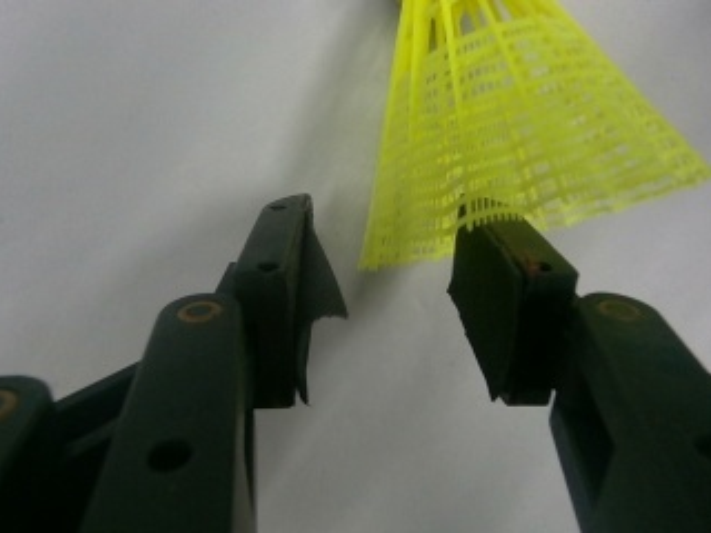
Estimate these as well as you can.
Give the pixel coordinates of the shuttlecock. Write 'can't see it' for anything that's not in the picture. [509, 134]
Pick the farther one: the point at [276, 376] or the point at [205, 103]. point at [205, 103]
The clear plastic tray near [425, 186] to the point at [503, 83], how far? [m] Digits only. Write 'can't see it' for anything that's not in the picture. can't see it
